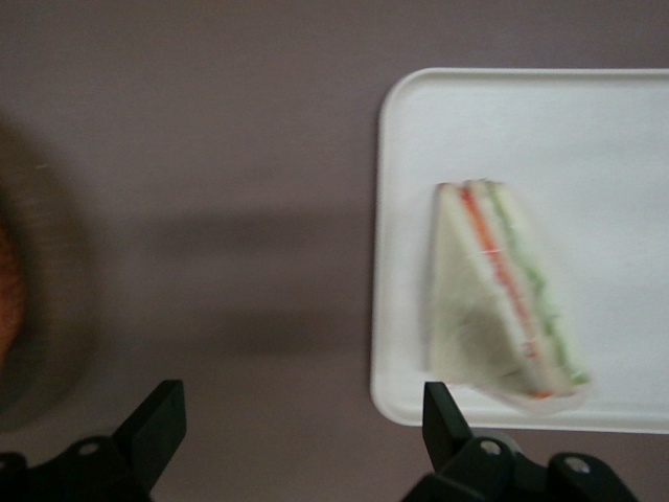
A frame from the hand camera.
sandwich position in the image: column 500, row 288
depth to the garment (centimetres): garment not visible
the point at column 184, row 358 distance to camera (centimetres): 33
